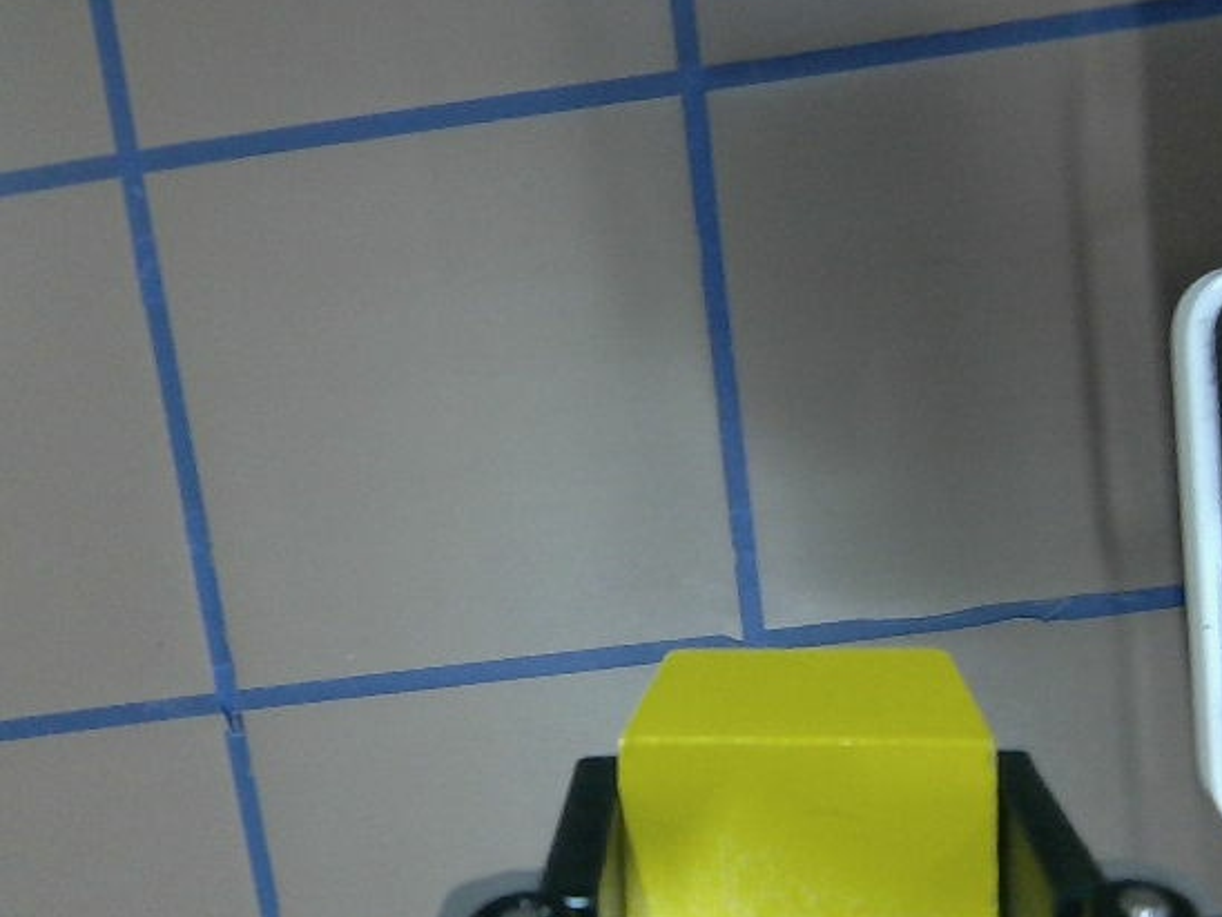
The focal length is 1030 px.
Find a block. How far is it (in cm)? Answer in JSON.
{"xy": [810, 790], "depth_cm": 13.7}
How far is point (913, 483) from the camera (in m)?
0.446
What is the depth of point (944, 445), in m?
0.443
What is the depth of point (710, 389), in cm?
44.3
